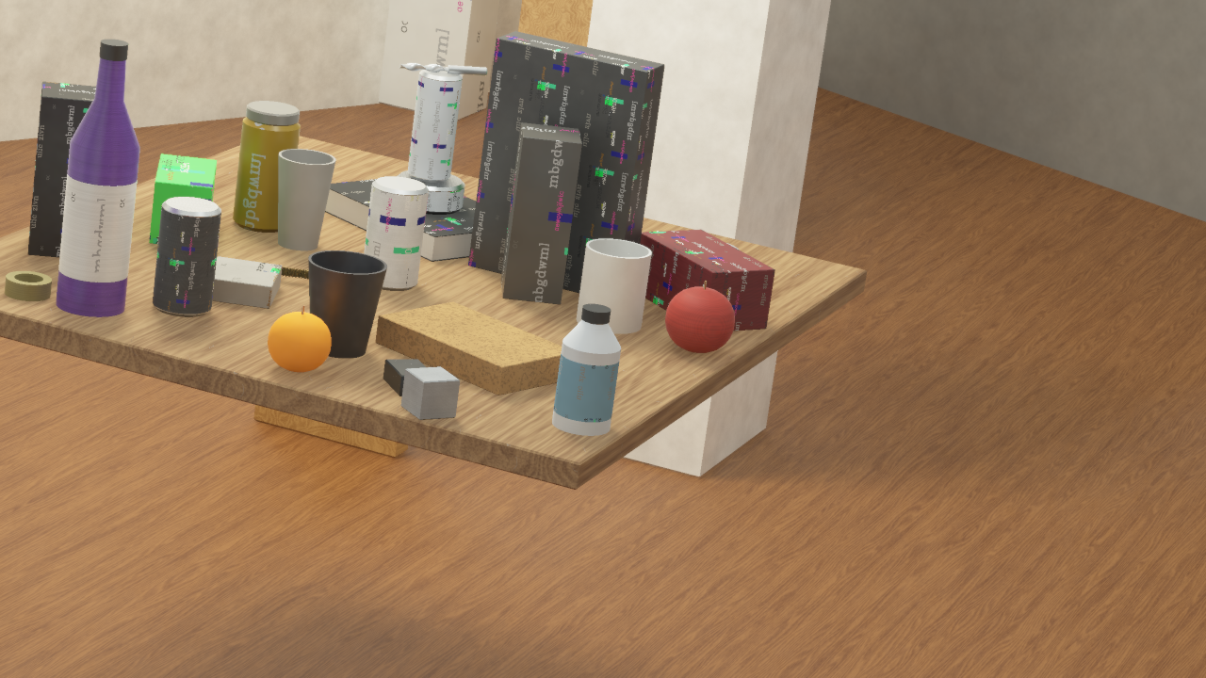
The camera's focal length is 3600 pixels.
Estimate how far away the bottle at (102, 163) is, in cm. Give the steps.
Actual size ≈ 30.6 cm
Opposite edges: (89, 315), (114, 40)
Apparent size = sqrt((114 - 89)^2 + (315 - 40)^2) = 276 px
Distance = focal length * actual size / apparent size = 3600 * 30.6 / 276 = 399.1 cm
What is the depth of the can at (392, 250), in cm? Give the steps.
Actual size ≈ 13.2 cm
Opposite edges: (388, 290), (401, 177)
Apparent size = sqrt((401 - 388)^2 + (290 - 177)^2) = 114 px
Distance = focal length * actual size / apparent size = 3600 * 13.2 / 114 = 416.8 cm
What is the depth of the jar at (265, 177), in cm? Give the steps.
Actual size ≈ 15.8 cm
Opposite edges: (259, 232), (274, 102)
Apparent size = sqrt((274 - 259)^2 + (232 - 102)^2) = 131 px
Distance = focal length * actual size / apparent size = 3600 * 15.8 / 131 = 434.2 cm
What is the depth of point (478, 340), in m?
3.94
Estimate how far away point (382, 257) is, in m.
4.17
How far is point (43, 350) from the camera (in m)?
5.69
